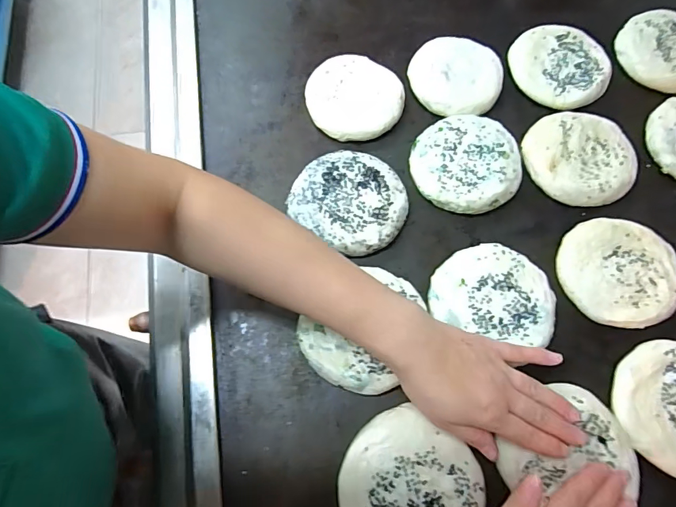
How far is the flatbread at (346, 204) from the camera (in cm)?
45.8
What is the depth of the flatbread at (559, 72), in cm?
52.4
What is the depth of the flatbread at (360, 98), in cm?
50.2
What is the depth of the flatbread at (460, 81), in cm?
51.3
